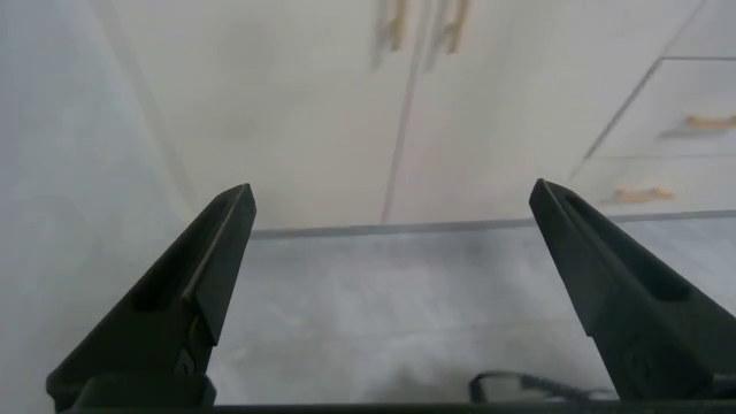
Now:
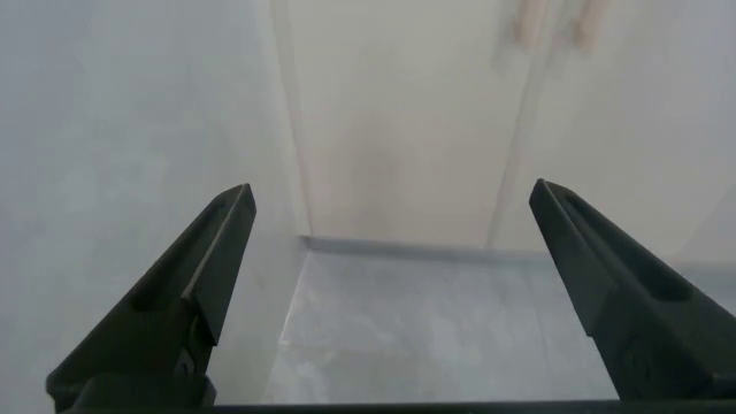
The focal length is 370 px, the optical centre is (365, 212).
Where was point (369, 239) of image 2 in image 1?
[266, 229]
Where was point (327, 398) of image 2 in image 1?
[243, 394]
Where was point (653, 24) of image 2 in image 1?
[524, 25]
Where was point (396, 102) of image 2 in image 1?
[272, 103]
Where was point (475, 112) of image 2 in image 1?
[359, 108]
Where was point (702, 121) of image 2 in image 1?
[563, 108]
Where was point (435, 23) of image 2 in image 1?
[304, 21]
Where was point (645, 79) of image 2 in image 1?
[517, 75]
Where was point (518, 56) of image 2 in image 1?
[397, 55]
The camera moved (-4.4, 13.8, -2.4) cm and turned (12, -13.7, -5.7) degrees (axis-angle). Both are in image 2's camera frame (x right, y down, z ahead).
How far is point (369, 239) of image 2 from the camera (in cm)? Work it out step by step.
In image 1: (266, 229)
Lens distortion: small
Corrected for the turn = (266, 229) rotated by (-12, 13.7, 5.7) degrees = (350, 301)
Shift in y = 301 - 239 = 62 px
Pixels from centre = 301 - 212 = 89 px
Depth = (focal length * move down - pixels from centre * move ahead) / shift = (370 * 13.8 - 89 * (-2.4)) / 62 = (5106 - (-213.6)) / 62 = 5319.6 / 62 = 85.8 cm
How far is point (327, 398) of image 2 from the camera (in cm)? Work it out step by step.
In image 1: (243, 394)
Lens distortion: small
Corrected for the turn = (243, 394) rotated by (-12, 13.7, 5.7) degrees = (304, 478)
Shift in y = 478 - 398 = 80 px
Pixels from centre = 478 - 212 = 266 px
Depth = (focal length * move down - pixels from centre * move ahead) / shift = (370 * 13.8 - 266 * (-2.4)) / 80 = (5106 - (-638.4)) / 80 = 5744.4 / 80 = 71.8 cm
